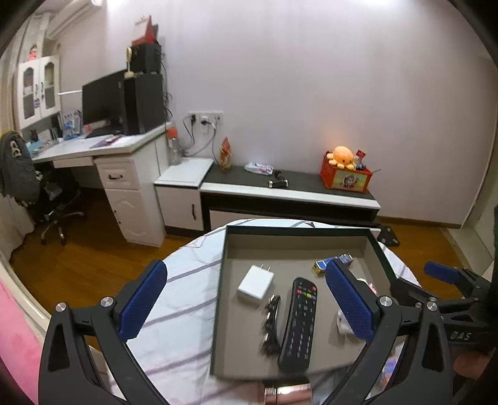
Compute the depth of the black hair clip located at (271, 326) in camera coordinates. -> about 21.5 cm
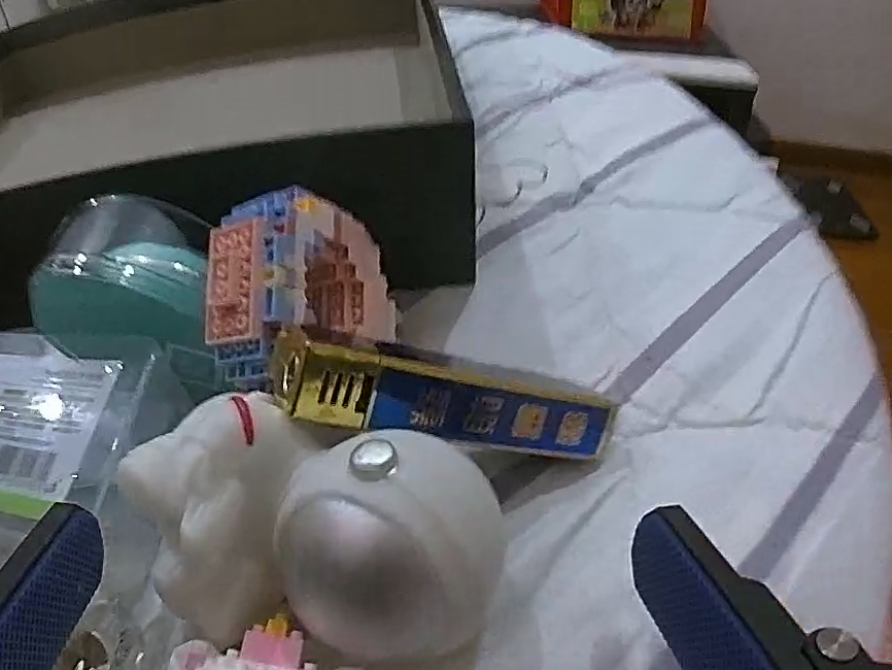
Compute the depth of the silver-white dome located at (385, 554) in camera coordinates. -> about 9.9 cm
